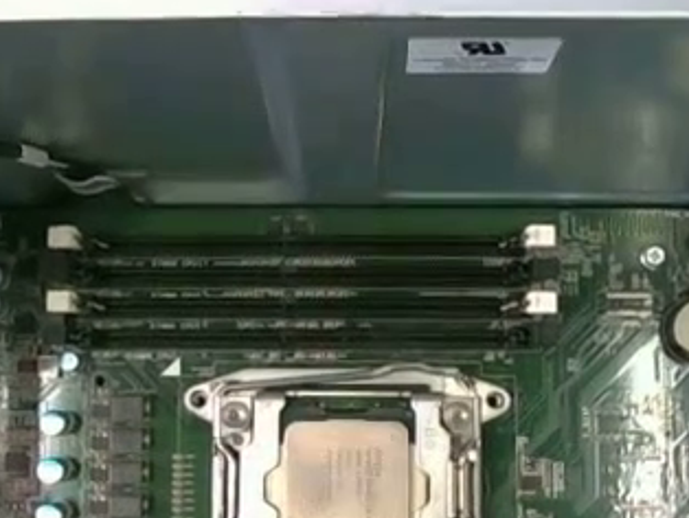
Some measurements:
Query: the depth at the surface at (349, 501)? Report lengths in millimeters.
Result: That's 261 mm.
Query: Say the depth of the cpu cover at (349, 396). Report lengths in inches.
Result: About 10.6 in.
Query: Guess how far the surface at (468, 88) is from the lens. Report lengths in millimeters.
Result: Depth: 197 mm.
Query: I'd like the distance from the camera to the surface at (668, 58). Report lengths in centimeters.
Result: 17.7 cm or so.
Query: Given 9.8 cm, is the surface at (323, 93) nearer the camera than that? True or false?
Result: false
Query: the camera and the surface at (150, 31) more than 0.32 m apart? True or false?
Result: false
